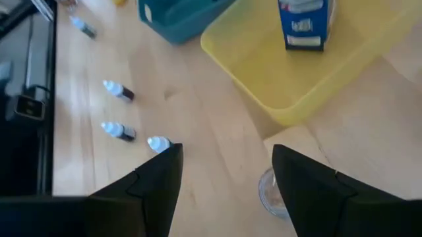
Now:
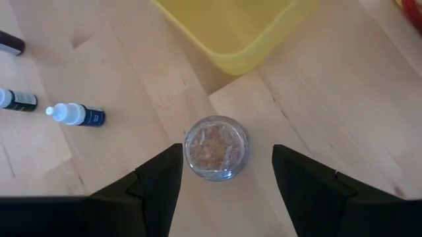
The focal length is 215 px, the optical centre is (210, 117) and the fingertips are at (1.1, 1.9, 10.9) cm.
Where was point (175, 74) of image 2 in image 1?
[238, 122]
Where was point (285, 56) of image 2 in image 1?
[329, 111]
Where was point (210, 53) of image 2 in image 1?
[266, 108]
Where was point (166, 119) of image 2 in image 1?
[227, 157]
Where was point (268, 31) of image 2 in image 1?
[314, 91]
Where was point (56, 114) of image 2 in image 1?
[153, 143]
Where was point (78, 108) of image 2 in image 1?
[166, 141]
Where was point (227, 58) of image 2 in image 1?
[279, 112]
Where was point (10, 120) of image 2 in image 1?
[117, 146]
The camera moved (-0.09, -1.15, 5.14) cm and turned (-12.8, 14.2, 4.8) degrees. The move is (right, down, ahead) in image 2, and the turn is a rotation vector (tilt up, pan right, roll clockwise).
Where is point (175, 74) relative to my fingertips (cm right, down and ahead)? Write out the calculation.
Same point in image 1: (238, 122)
Lens distortion: small
Corrected for the turn = (238, 122) rotated by (12.8, -14.2, -4.8) degrees = (183, 73)
Shift in x = 183 − 175 = 8 px, too small to triangulate
Depth by eye ≈ 19.1 cm
Right of the camera = (x − centre x) × depth / focal length = (175 − 210) × 19.1 / 215 = -3.1 cm
Down from the camera = (y − centre y) × depth / focal length = (74 − 117) × 19.1 / 215 = -3.8 cm
Offset = (right, down, depth) − fingertips = (-3.1, -3.8, 19.1) − (1.1, 1.9, 10.9) = (-4.2, -5.7, 8.2) cm
Between the fingers? no
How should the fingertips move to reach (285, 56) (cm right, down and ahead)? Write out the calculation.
Same point in image 1: (329, 111)
Lens distortion: small
Corrected for the turn = (329, 111) rotated by (12.8, -14.2, -4.8) degrees = (267, 57)
Shift in x = 267 − 285 = -18 px
Pixels from centre = 267 − 210 = 57 px
Depth = (focal length × move right − pixels from centre × move ahead) / shift = (215 × (-0.09) − 57 × 5.14) / (-18) = (-19.35 − 292.98) / (-18) = -312.33 / (-18) = 17.4 cm
Right of the camera = (x − centre x) × depth / focal length = (285 − 210) × 17.4 / 215 = 6.1 cm
Down from the camera = (y − centre y) × depth / focal length = (56 − 117) × 17.4 / 215 = -4.9 cm
Offset = (right, down, depth) − fingertips = (6.1, -4.9, 17.4) − (1.1, 1.9, 10.9) = (5.0, -6.8, 6.5) cm
Between the fingers? no
